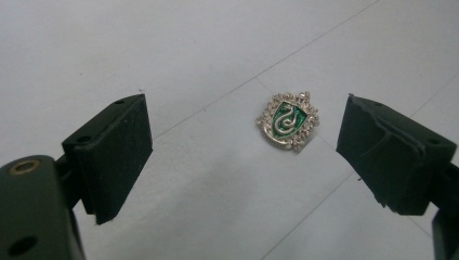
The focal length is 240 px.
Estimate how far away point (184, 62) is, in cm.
18.7
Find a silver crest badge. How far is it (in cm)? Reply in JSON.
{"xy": [287, 121], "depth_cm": 14.6}
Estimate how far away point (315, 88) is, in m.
0.171
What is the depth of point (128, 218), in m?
0.128
